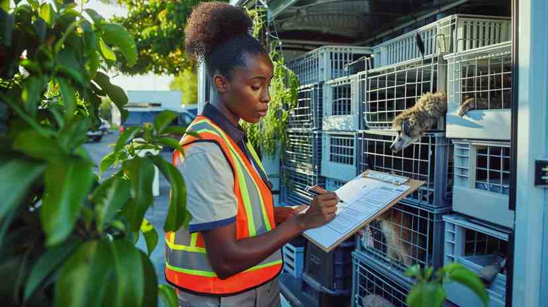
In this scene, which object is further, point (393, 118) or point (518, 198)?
point (393, 118)

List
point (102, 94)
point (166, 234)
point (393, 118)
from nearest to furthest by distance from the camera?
point (102, 94)
point (166, 234)
point (393, 118)

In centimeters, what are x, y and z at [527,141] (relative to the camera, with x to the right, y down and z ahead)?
(70, -3, 119)

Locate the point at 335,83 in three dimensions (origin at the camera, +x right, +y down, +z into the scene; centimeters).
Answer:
(39, -44, 271)

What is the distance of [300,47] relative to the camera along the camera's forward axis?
354 centimetres

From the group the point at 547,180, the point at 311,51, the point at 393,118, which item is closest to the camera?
the point at 547,180

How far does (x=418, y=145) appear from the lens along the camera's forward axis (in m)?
1.98

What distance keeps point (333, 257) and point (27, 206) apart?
2.11m

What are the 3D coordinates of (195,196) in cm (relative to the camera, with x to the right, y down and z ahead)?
(-23, 12, 125)

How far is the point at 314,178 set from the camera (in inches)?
116

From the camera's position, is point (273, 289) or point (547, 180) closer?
point (547, 180)

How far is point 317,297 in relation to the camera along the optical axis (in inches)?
106

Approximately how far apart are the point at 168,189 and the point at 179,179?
7.94 meters

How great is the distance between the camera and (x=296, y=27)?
3119 millimetres

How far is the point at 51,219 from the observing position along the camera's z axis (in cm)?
53

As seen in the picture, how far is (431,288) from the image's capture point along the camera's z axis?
655 mm

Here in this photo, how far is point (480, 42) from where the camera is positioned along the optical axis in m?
1.82

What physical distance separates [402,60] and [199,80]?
61.7 inches

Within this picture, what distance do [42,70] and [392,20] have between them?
98.9 inches

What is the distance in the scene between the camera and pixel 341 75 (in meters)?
2.83

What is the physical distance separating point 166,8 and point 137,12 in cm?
129

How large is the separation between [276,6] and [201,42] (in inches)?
41.5
